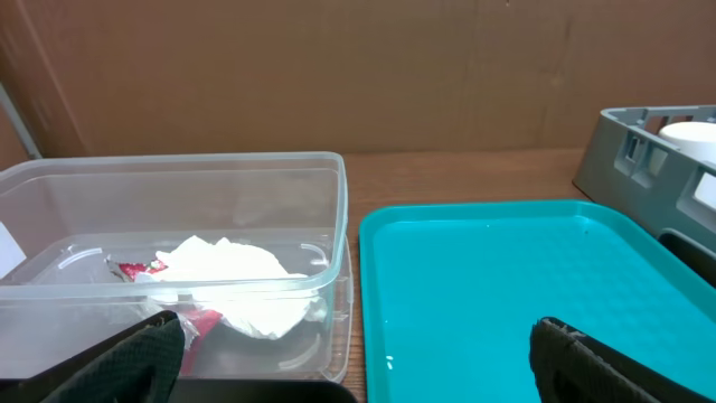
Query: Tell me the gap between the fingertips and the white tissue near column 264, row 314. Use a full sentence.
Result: The gap between the jaw tips and the white tissue near column 264, row 314 is about 13.7 centimetres.
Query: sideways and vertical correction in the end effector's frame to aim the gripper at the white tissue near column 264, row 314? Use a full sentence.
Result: Aligning the claw with the white tissue near column 264, row 314 in the gripper frame takes 5.6 centimetres to the left and 8.2 centimetres down.
